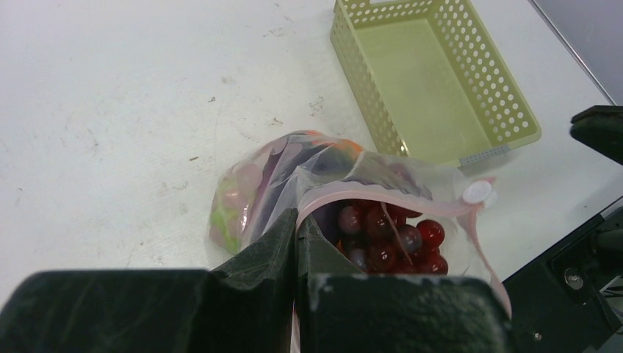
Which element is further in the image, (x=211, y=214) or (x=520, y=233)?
(x=520, y=233)

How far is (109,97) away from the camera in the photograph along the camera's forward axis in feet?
1.411

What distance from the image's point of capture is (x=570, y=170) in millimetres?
524

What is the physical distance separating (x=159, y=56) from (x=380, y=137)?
34.2 centimetres

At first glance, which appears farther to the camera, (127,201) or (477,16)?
(477,16)

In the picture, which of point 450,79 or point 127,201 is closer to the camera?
point 127,201

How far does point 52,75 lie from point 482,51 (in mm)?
618

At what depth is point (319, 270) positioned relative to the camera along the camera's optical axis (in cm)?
7.9

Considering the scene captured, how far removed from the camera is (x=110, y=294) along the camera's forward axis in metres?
0.032

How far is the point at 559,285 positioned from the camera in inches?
17.85

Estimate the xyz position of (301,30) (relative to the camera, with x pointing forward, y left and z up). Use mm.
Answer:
(516, 13, 244)

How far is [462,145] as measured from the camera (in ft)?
1.645

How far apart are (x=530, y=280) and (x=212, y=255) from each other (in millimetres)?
443

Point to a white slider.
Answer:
(478, 193)

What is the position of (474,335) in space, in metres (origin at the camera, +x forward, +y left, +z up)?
(0.029, -0.015, -0.014)

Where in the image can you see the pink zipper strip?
[397,195]

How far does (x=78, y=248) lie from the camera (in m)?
0.370

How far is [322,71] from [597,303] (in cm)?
52.6

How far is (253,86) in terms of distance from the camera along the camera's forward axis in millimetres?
471
